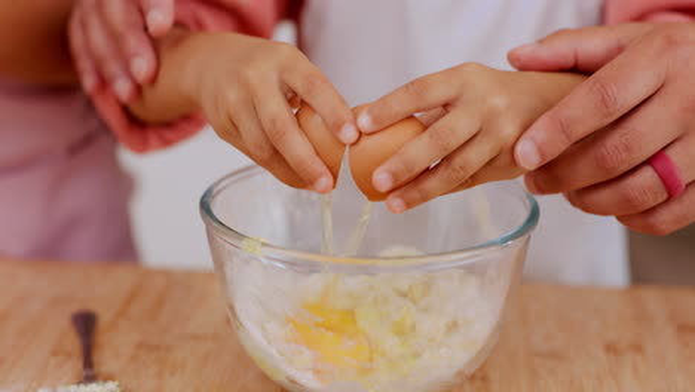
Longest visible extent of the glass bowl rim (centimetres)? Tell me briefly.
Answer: around 17.1 centimetres
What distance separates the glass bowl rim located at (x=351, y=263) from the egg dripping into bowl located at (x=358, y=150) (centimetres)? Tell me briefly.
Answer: Straight line: 6.5 centimetres.
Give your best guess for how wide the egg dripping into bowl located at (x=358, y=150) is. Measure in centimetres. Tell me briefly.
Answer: Somewhere near 4.4 centimetres.
